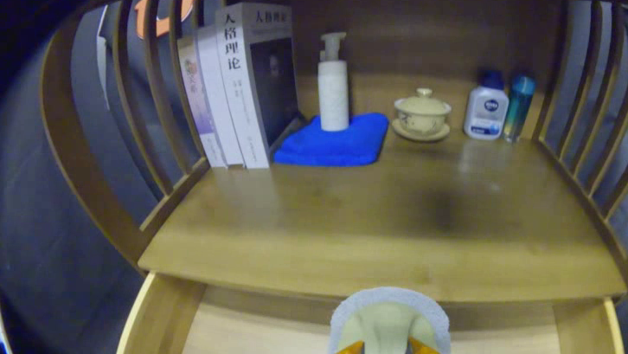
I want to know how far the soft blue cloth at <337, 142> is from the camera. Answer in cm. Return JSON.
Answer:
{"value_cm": 37.2}
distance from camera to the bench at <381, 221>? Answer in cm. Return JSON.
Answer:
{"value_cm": 25.4}
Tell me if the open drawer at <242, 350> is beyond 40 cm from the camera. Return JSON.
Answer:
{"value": false}
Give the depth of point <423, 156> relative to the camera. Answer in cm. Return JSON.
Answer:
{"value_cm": 35.3}
